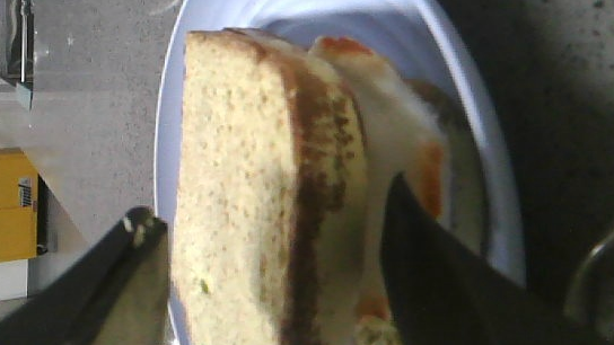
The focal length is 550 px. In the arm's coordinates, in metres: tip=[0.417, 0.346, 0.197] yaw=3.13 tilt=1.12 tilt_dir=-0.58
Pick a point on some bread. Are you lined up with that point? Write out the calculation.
Bread: pixel (269, 232)
Spot straight below the gripper: (314, 241)
Gap right in the picture ≈ -0.014 m
Gap up in the picture ≈ 0.001 m
Picture right, in the arm's axes = (cos(yaw), sin(yaw)) = (cos(3.13), sin(3.13)) = (-1.000, 0.012)
Picture up, in the arm's axes = (-sin(yaw), cos(yaw)) = (-0.012, -1.000)
Move = gap right · picture right + gap up · picture up = -0.014 · (-1.000, 0.012) + 0.001 · (-0.012, -1.000) = (0.014, -0.001) m
Goal = tip + move = (0.417, 0.346) + (0.014, -0.001) = (0.431, 0.345) m
Length of the move = √(0.014² + (-0.001)²) = 0.014 m
Lined up (within 0.02 m)? 0.014 < 0.02, so yes
